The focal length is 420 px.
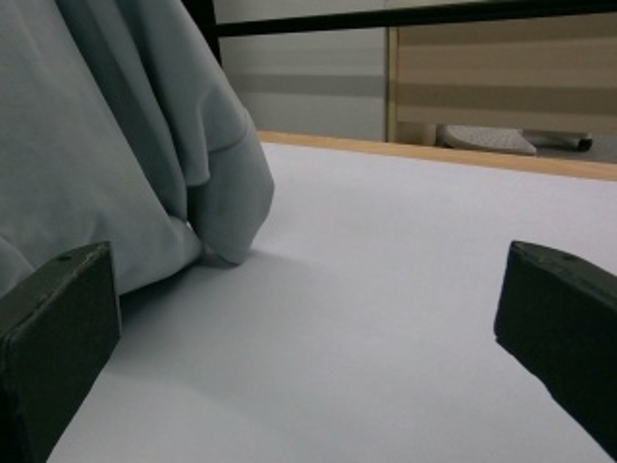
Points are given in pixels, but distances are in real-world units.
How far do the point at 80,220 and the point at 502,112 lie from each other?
1.471m

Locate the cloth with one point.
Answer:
(35, 136)

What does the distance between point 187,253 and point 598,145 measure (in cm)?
211.8

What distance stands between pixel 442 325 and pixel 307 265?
10.2 centimetres

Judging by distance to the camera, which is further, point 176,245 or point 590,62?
point 590,62

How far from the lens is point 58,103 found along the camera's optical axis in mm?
188

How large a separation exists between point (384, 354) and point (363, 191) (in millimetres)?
205

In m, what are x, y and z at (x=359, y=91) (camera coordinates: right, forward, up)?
(0.183, 1.559, 0.513)

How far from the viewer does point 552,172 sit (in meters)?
0.446

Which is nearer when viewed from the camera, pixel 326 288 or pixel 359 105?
pixel 326 288

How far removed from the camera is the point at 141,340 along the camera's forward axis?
0.250m

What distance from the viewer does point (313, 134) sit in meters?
1.712

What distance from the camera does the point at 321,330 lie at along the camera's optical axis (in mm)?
249

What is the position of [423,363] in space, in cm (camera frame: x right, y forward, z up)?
(5.9, 22.5, -6.9)

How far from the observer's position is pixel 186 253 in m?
0.283

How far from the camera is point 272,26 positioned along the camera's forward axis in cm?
127.6

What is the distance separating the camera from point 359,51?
1491mm

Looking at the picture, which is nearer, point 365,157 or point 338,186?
point 338,186
